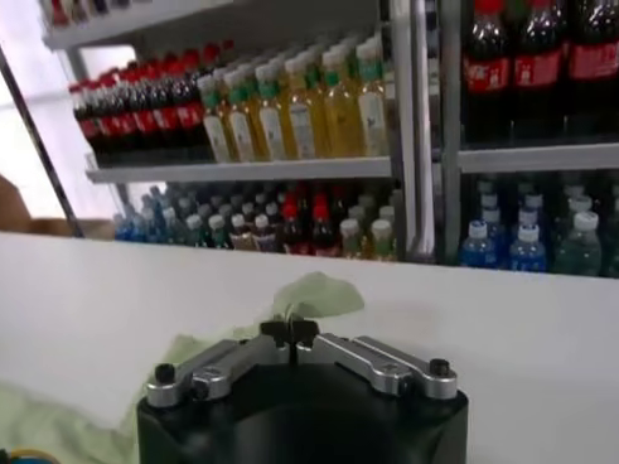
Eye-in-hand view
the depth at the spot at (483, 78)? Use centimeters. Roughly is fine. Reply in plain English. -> From where the picture was taken, the spot at (483, 78) is about 68 centimetres away.
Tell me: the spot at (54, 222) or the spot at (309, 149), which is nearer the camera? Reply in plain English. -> In the depth comparison of the spot at (54, 222) and the spot at (309, 149), the closer one is the spot at (309, 149).
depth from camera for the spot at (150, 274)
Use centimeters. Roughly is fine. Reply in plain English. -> The distance from the camera to the spot at (150, 274) is 41 centimetres.
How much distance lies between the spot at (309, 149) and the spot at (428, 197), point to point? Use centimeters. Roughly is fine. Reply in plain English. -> The straight-line distance between the spot at (309, 149) and the spot at (428, 197) is 27 centimetres.
